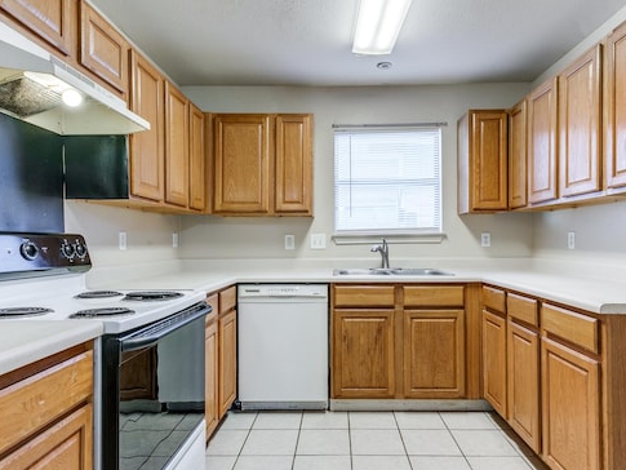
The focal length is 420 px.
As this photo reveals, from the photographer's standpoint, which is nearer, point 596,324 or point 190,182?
point 596,324

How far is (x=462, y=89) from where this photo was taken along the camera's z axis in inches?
130

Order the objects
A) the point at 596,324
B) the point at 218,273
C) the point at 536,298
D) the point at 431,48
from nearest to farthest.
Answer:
the point at 596,324
the point at 536,298
the point at 431,48
the point at 218,273

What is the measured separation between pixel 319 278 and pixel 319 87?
1.61m

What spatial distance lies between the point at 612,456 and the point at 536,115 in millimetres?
1934

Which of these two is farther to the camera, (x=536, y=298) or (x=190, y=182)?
(x=190, y=182)

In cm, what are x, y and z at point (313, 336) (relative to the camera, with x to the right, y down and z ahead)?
(0, 66, 274)

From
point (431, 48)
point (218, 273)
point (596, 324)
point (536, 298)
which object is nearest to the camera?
point (596, 324)

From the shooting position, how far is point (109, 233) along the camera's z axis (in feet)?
7.97

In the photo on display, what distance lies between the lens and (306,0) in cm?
216

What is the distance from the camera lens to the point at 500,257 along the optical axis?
3.30 metres

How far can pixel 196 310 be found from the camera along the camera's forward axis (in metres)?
1.89

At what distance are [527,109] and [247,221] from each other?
7.23ft

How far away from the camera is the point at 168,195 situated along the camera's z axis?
2502mm

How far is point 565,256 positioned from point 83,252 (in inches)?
114

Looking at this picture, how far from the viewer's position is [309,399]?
273 centimetres

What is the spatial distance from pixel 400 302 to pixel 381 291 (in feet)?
0.48

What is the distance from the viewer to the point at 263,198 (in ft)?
10.2

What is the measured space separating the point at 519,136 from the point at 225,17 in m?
2.03

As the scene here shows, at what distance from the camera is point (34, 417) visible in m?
0.98

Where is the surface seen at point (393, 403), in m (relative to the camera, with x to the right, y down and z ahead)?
(0.53, 1.10, 2.70)

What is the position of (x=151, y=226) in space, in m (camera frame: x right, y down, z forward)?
(-1.11, -0.06, 2.97)

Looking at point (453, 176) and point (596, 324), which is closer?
point (596, 324)
